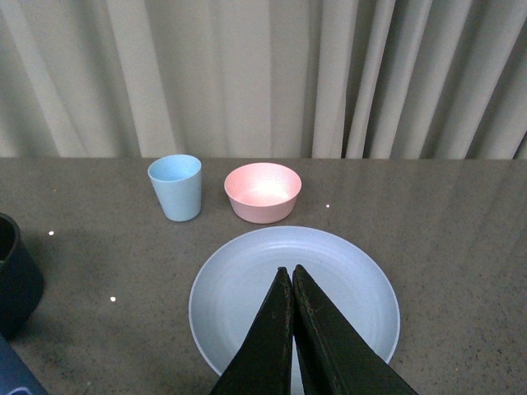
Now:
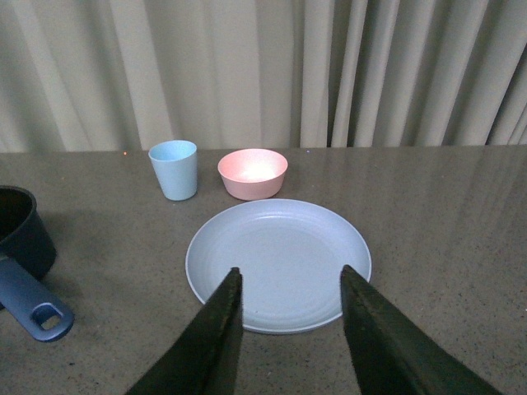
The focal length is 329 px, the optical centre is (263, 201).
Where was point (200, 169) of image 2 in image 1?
[204, 183]
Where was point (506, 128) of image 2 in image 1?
out of view
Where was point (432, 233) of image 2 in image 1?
[462, 268]
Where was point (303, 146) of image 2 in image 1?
[316, 156]
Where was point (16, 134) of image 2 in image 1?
[5, 137]
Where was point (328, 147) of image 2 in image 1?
[342, 158]
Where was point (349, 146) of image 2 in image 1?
[365, 157]
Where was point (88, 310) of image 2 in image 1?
[78, 362]
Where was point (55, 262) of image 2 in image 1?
[43, 297]
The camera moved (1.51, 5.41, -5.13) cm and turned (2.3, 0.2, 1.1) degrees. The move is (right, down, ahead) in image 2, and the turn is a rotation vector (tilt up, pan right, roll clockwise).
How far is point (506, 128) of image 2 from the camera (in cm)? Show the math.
In image 1: out of view, so can't triangulate
Estimated depth ≈ 69.1 cm
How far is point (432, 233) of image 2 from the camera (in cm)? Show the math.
In image 1: (462, 268)
Lens distortion: small
With the camera's turn undone = (462, 268) rotated by (-2.3, -0.2, -1.1) degrees = (464, 278)
Disparity in y = 278 − 233 = 45 px
Pixels from centre = 278 − 201 = 77 px
Depth = (focal length × move down − pixels from centre × move ahead) / disparity = (329 × 5.41 − 77 × (-5.13)) / 45 = (1779.89 − (-395.01)) / 45 = 2174.9 / 45 = 48.3 cm
